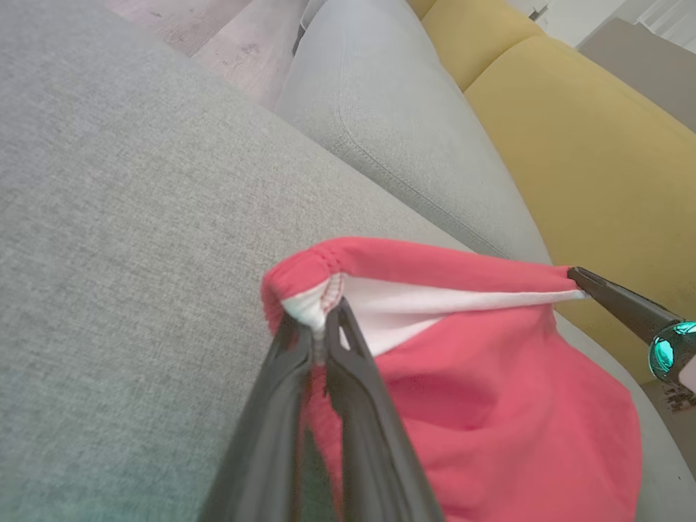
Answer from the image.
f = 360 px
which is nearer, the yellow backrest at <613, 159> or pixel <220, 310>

Pixel <220, 310>

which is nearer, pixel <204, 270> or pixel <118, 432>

Pixel <118, 432>

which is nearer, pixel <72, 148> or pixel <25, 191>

Pixel <25, 191>

